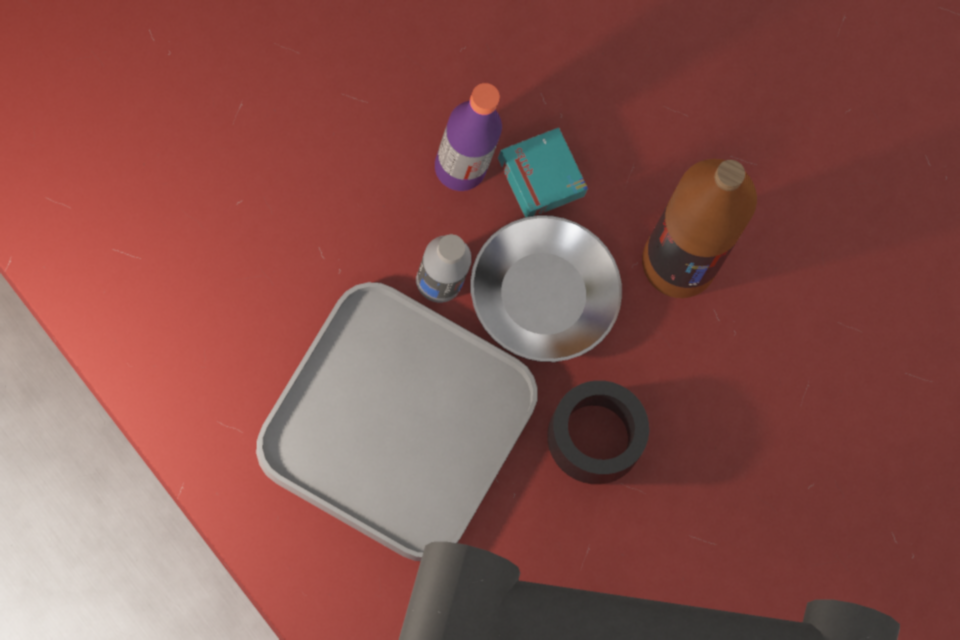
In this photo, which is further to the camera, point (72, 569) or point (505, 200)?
point (72, 569)

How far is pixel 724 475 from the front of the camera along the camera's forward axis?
13.120 ft

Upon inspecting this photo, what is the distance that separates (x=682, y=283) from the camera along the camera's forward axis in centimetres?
400.2

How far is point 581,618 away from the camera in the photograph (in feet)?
11.75

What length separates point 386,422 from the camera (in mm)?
3965

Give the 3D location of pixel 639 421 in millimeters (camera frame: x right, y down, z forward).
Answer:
(179, 114, 3955)

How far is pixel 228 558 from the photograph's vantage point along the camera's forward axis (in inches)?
153.54

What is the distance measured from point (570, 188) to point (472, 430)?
30.5 cm

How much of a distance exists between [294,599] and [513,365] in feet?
1.21

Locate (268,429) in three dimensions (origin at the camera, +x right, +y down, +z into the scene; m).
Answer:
(-0.236, 0.122, 3.945)

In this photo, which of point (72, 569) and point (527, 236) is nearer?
point (527, 236)

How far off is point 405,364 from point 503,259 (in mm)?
169

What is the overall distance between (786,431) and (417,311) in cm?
44.2

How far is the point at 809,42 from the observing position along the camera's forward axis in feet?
13.67

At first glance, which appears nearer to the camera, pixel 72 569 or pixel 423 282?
pixel 423 282

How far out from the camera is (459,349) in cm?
400.0

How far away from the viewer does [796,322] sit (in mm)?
4063
